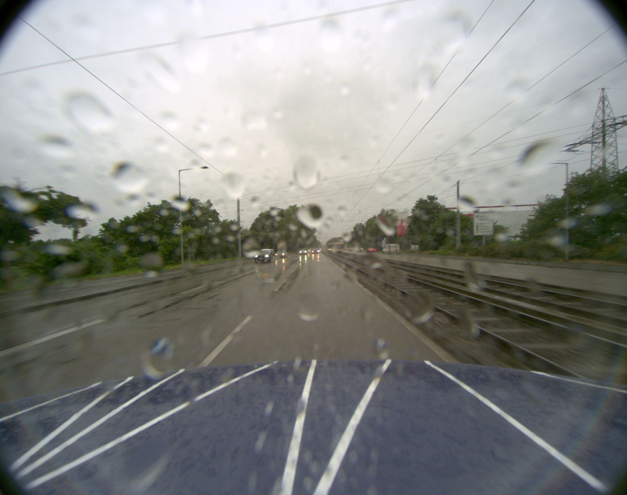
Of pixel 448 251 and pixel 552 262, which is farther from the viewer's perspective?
pixel 448 251

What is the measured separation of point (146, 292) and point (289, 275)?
281 inches

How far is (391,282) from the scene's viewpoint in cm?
1075

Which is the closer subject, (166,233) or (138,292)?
(138,292)

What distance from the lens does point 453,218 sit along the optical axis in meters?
43.7

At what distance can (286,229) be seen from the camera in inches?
2750

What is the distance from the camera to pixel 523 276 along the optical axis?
12.0 metres

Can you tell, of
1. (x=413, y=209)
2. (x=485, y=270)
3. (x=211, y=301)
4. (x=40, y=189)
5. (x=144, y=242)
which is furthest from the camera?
(x=413, y=209)

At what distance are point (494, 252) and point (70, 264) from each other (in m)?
38.9

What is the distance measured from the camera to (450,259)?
29.8 metres

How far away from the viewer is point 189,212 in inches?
1011

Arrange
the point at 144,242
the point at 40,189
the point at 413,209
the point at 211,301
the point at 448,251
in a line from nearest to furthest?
the point at 211,301, the point at 40,189, the point at 144,242, the point at 448,251, the point at 413,209

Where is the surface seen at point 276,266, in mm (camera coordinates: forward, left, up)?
(20594, 3589, -1536)

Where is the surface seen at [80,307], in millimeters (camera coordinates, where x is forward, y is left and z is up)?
(7127, 7567, -1850)

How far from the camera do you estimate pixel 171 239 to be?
22.9 m

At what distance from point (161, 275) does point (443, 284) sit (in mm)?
15914

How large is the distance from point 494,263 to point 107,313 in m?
29.3

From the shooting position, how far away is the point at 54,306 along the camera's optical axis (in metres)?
6.83

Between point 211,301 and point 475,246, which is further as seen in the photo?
point 475,246

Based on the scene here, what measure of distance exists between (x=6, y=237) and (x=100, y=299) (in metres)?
4.60

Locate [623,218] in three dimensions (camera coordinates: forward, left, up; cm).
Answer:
(1856, -2597, 263)

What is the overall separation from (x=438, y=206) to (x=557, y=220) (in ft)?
95.2

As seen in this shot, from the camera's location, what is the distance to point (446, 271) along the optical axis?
14.1 m
